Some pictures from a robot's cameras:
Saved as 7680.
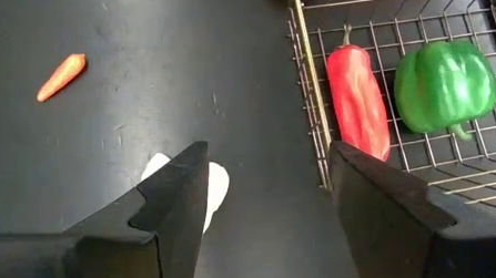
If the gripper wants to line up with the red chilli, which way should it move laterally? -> Right.
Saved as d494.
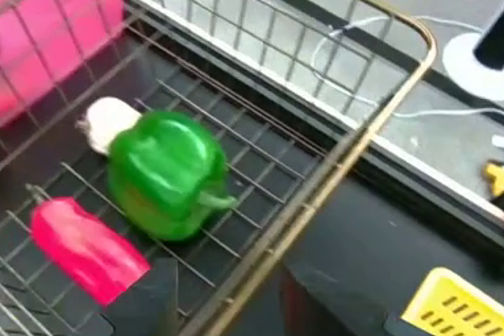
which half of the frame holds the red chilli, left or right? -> Left.
